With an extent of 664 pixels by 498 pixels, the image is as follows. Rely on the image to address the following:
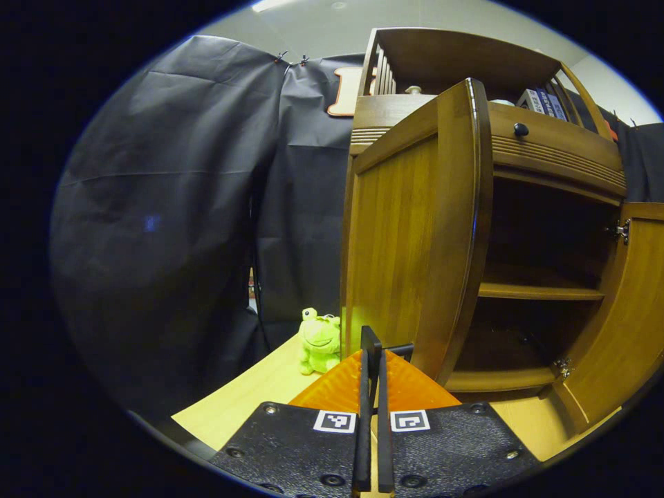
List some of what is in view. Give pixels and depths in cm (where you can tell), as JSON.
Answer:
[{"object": "drawer knob", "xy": [521, 129], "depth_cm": 17.4}, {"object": "shoe cabinet", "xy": [555, 159]}]

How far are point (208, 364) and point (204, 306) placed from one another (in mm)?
214

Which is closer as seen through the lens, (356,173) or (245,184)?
(356,173)

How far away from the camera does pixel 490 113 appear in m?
0.199

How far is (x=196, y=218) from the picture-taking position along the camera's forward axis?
1.596 feet

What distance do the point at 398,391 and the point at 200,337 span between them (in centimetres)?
63.3

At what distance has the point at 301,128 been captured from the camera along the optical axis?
26.10 inches

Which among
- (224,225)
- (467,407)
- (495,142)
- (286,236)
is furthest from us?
(286,236)

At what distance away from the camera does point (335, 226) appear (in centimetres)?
69.5

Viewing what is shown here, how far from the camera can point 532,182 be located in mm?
192

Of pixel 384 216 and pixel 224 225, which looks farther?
pixel 224 225

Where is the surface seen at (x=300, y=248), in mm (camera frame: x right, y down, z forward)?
(-104, -1, 718)

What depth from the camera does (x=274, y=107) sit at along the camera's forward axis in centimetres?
61.0

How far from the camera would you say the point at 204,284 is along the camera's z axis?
52.9cm

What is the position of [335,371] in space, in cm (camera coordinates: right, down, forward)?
(-0.2, 7.6, 10.4)

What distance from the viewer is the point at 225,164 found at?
530 mm

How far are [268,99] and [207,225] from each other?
20.59 inches
